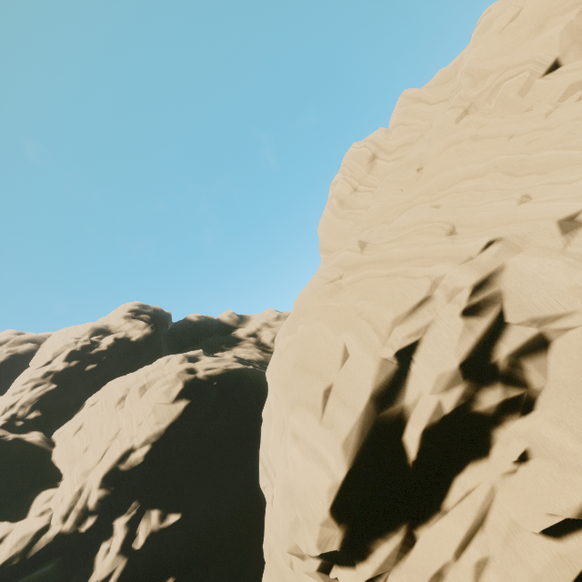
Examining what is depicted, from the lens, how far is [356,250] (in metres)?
12.5

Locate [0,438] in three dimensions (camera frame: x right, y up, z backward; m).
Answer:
(-44.74, -22.76, -44.81)

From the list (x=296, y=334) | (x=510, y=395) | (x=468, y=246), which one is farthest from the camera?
(x=296, y=334)

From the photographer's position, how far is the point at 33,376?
54.1 metres

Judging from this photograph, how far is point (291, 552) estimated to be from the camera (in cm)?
1045

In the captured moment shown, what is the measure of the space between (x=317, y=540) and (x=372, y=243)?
35.5 ft

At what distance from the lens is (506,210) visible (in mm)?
9461

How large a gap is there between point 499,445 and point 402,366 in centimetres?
311

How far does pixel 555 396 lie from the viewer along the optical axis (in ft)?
23.7

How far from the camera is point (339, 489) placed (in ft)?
27.7

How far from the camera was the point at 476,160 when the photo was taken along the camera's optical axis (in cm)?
1334

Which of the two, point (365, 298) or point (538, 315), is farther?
point (365, 298)

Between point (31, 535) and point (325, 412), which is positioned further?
point (31, 535)

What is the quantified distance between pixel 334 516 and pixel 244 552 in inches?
1591

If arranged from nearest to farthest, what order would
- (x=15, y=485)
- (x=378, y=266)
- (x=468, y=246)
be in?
(x=468, y=246) < (x=378, y=266) < (x=15, y=485)

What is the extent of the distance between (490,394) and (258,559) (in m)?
43.9

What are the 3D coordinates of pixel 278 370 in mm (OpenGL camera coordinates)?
(-515, -3341, -12219)

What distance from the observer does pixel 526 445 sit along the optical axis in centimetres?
737

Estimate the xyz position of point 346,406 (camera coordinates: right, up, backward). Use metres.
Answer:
(1.68, -3.48, -8.74)

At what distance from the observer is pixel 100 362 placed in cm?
5944

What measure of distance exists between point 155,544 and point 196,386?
1987 centimetres

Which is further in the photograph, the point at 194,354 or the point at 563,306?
the point at 194,354

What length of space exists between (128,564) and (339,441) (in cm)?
4359
